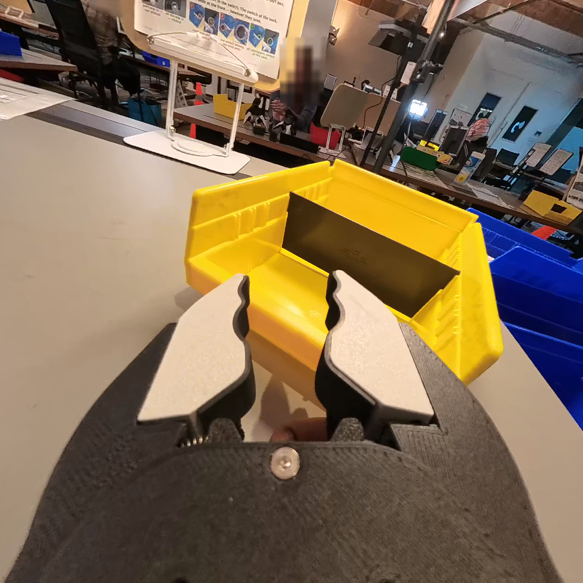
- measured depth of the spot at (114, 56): 2947 mm.
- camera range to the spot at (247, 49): 466 mm.
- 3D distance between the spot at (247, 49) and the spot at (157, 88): 6006 mm.
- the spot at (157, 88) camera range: 4728 mm.
